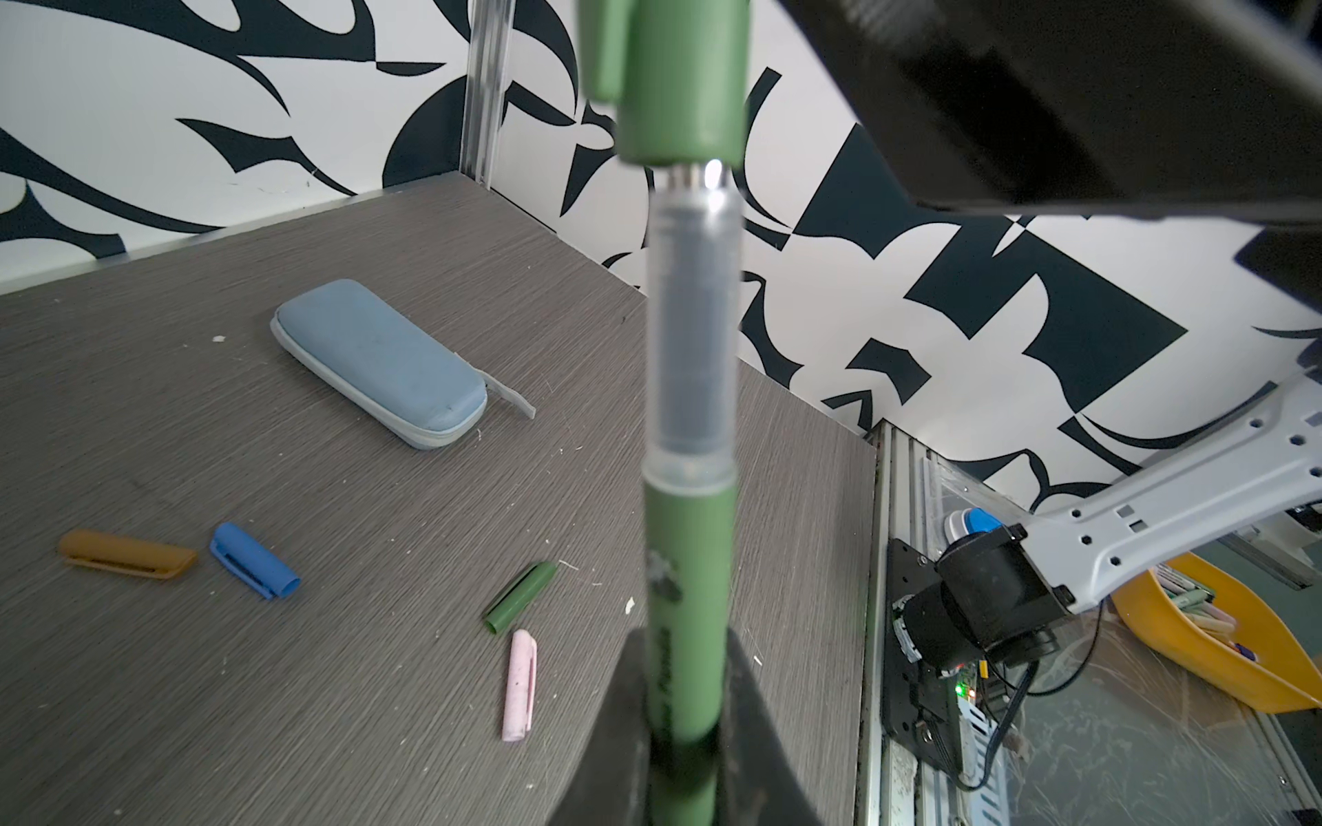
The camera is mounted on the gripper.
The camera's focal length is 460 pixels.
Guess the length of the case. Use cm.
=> 17.8 cm
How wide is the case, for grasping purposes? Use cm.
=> 8.0 cm
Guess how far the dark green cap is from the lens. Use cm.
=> 32.7 cm
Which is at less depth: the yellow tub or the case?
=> the case
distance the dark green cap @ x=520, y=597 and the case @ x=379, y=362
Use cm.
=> 20.9 cm
